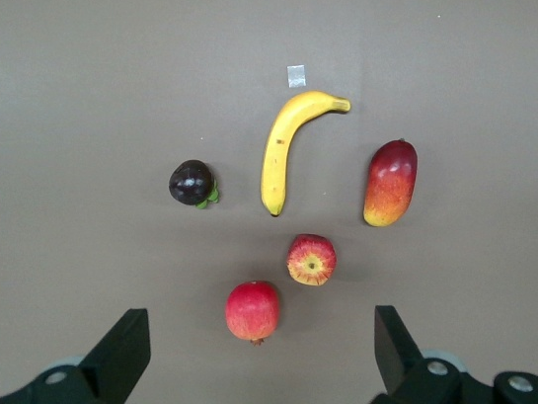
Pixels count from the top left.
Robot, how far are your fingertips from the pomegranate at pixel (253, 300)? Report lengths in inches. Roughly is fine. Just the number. 14
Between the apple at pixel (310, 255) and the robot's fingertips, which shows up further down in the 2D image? The robot's fingertips.
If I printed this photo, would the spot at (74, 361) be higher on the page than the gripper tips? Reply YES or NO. NO.
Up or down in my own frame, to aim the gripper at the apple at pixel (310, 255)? down
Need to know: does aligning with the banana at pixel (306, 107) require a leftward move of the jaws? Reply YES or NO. NO.
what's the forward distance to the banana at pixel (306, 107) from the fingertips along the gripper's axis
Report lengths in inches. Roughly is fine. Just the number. 14
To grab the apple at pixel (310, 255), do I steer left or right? right
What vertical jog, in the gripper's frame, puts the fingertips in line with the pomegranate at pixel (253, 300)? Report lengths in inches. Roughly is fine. down 6
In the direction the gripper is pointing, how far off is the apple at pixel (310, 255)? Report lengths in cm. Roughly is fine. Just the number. 33
